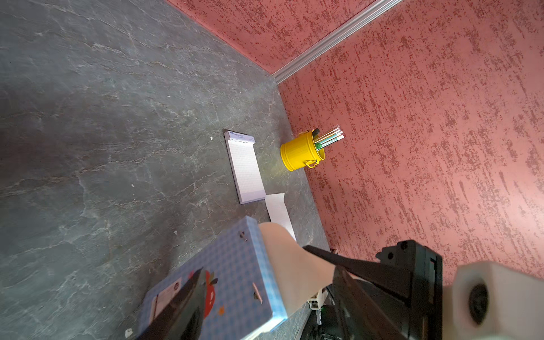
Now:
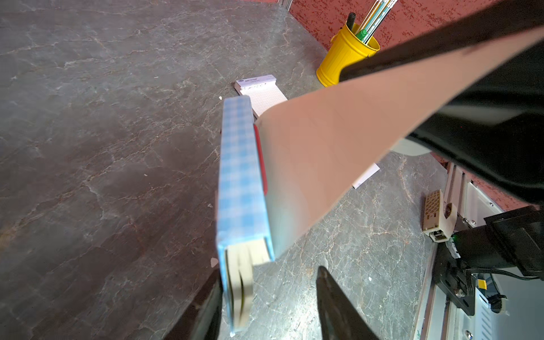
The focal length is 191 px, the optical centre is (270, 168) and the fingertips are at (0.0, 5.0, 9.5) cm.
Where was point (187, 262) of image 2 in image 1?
[143, 279]
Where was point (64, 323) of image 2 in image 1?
[12, 314]
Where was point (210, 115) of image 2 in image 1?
[199, 151]
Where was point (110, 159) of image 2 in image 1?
[106, 159]
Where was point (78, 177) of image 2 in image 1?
[71, 165]
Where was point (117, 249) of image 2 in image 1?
[86, 250]
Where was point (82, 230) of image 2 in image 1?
[59, 221]
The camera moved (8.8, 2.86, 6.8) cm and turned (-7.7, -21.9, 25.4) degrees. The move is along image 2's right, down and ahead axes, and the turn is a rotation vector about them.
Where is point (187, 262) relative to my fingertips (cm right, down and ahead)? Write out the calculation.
Match in image 1: (143, 279)
Lens distortion: small
Corrected for the turn = (143, 279) rotated by (7.7, 21.9, -25.4) degrees = (275, 259)
Parallax in x = 275 − 187 = 88 px
Pixels from centre = 275 − 270 = 5 px
Depth = (focal length × move right − pixels from centre × move ahead) / parallax = (191 × 8.8 − 5 × 6.8) / 88 = (1680.8 − 34) / 88 = 1646.8 / 88 = 18.7 cm
Right of the camera ≈ -8.1 cm
Down from the camera ≈ 8.6 cm
Offset = (right, down, depth) − fingertips = (-8.1, 8.6, 18.7) − (0.0, 5.0, 9.5) = (-8.1, 3.6, 9.2) cm
If I closed now, would that point be between the fingertips? no
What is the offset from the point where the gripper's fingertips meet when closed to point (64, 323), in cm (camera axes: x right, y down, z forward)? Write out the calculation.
Match in image 1: (12, 314)
Lens distortion: small
Corrected for the turn = (12, 314) rotated by (7.7, 21.9, -25.4) degrees = (211, 298)
Parallax in x = 211 − 64 = 147 px
Pixels from centre = 211 − 270 = -59 px
Depth = (focal length × move right − pixels from centre × move ahead) / parallax = (191 × 8.8 − (-59) × 6.8) / 147 = (1680.8 − (-401.2)) / 147 = 2082 / 147 = 14.2 cm
Right of the camera ≈ -15.3 cm
Down from the camera ≈ 10.8 cm
Offset = (right, down, depth) − fingertips = (-15.3, 10.8, 14.2) − (0.0, 5.0, 9.5) = (-15.3, 5.8, 4.7) cm
If I closed now, would that point be between the fingertips? no
